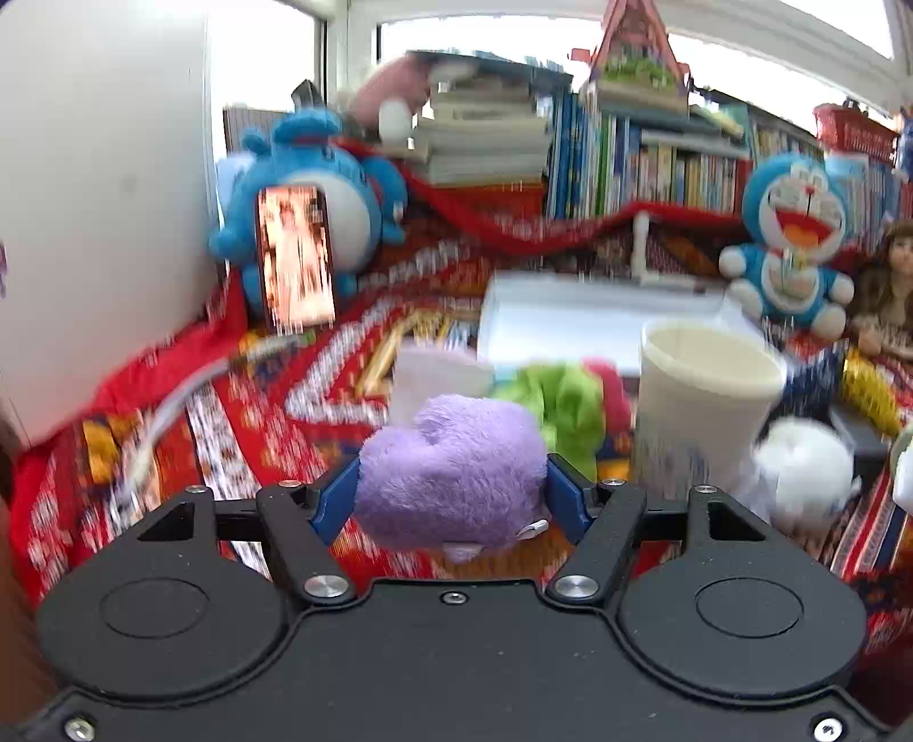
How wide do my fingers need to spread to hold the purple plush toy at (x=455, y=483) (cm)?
about 5.6 centimetres
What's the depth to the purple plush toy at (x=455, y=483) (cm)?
about 11.9 centimetres
